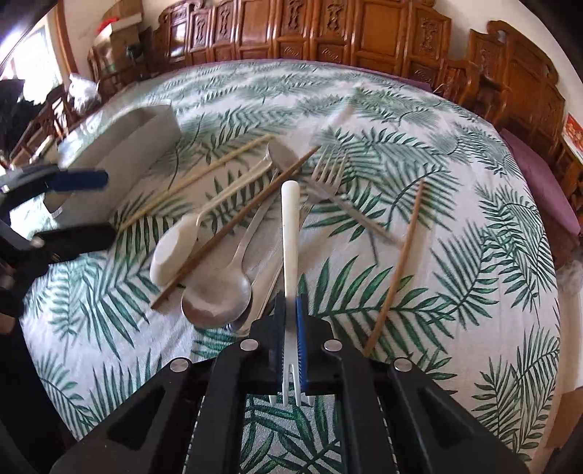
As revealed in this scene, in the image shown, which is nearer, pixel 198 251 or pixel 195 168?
pixel 198 251

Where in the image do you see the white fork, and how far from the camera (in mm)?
(290,233), 130 mm

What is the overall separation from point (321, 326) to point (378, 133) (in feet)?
0.830

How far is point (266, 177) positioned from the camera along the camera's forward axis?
202 millimetres

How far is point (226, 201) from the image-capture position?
0.188 metres

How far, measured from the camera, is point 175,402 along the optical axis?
0.049 meters

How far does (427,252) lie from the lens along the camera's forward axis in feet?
0.506

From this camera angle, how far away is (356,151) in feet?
0.725

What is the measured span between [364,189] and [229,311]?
0.151 metres

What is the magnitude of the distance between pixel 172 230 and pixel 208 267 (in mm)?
41

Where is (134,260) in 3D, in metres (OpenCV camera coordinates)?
(-0.134, 0.012, 0.160)

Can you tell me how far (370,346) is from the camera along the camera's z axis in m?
0.121

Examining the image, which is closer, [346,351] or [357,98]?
[346,351]

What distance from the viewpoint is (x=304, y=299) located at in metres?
0.117

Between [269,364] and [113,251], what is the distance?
19.0 cm

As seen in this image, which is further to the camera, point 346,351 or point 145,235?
point 145,235

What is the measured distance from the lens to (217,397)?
0.173ft

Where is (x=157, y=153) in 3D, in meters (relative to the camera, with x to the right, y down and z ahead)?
(-0.166, -0.117, 0.230)
